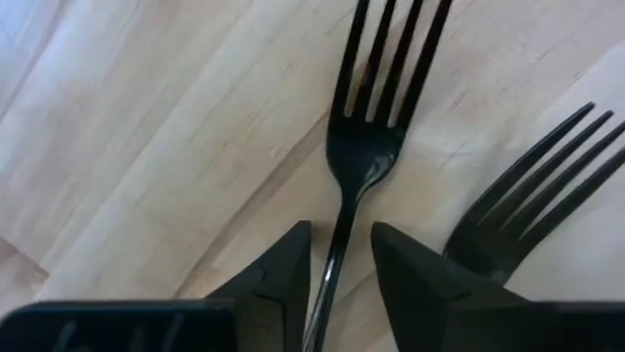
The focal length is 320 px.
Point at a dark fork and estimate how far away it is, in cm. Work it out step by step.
Pixel: (493, 240)
Edge pixels: (511, 166), (564, 218)
Apparent span = sqrt((564 - 511)**2 + (218 - 166)**2) = 74 px
True span ~ 2.0 cm
Distance from the camera = focal length * true span / apparent span = 320 * 2.0 / 74 = 8.6 cm
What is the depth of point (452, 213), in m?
0.089
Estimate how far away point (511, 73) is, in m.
0.080
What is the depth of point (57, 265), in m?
0.107
